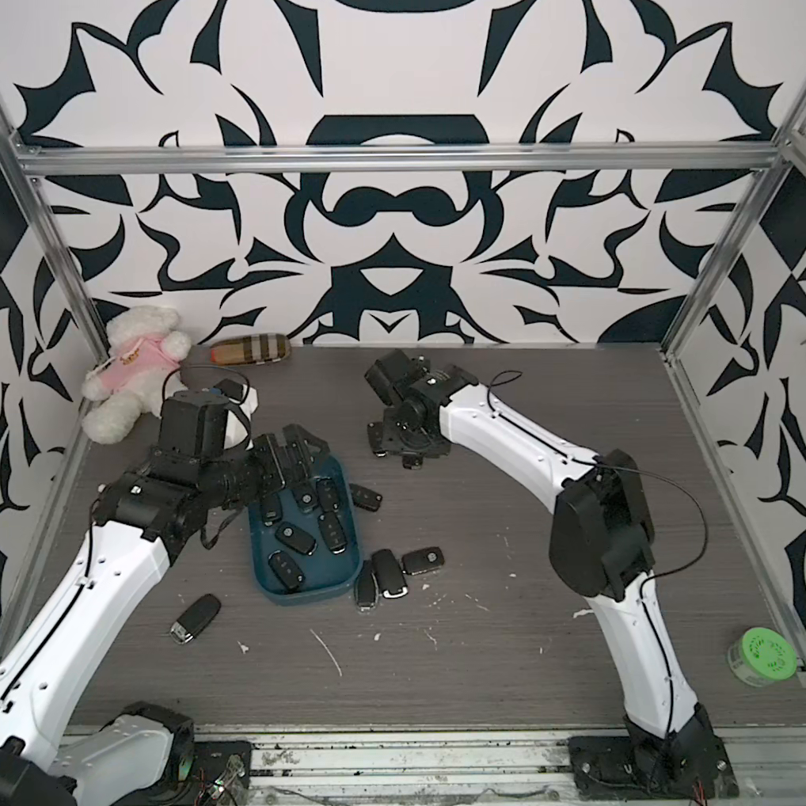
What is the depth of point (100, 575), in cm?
48.1
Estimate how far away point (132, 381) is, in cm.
106.1
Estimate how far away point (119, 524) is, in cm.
51.6
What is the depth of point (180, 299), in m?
1.163
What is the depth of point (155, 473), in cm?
58.9
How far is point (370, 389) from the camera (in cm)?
81.3
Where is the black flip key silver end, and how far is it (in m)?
(366, 594), 0.895 m
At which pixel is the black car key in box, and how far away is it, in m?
(329, 503), 0.980 m
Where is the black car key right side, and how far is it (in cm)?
(332, 522), 96.0 cm
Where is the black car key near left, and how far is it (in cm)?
(201, 616), 87.0 cm
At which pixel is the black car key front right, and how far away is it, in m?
(429, 560), 0.924 m
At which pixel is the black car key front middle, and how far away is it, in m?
(393, 583), 0.902 m
